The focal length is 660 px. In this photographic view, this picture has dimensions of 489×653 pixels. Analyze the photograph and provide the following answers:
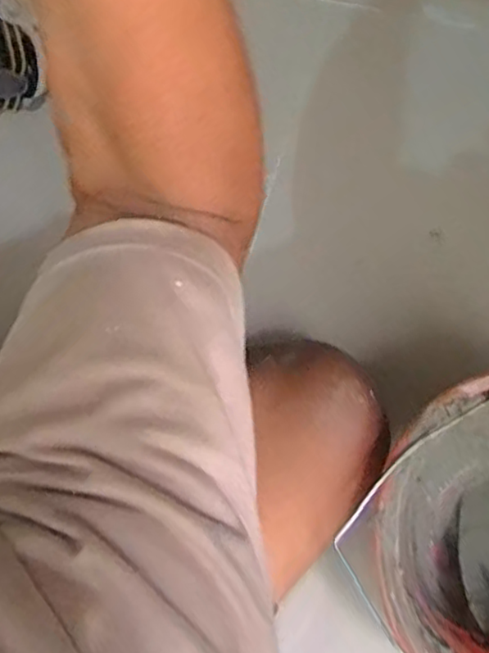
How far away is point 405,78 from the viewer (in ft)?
2.80

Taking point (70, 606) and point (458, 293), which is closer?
point (70, 606)

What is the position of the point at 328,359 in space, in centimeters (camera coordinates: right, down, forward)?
(7.3, 2.6, 56.5)

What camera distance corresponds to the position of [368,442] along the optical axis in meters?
0.54

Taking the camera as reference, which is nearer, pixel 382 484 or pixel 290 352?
pixel 382 484

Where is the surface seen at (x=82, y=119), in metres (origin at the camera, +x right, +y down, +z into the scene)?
(-0.071, -0.091, 0.285)

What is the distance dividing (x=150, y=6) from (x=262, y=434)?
1.289 ft

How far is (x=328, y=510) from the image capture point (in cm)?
53.3

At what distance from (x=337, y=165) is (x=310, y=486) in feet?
1.67

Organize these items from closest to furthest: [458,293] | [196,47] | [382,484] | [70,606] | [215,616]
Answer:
1. [70,606]
2. [215,616]
3. [196,47]
4. [382,484]
5. [458,293]

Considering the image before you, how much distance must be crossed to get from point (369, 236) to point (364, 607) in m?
0.48

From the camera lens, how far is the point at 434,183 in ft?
2.71

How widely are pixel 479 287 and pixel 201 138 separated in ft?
1.85

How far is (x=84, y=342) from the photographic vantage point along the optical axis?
0.25 metres

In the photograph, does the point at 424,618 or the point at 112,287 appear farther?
the point at 424,618

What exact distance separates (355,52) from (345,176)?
0.18 meters

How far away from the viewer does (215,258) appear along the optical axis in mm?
282

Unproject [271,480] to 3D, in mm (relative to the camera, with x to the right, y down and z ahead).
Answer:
(24, 117, 545)

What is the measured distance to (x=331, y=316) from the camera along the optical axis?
862mm

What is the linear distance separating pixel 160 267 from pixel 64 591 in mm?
115

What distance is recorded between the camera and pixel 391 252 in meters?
0.83

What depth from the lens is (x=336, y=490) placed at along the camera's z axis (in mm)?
533

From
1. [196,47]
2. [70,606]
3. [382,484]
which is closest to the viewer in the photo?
[70,606]
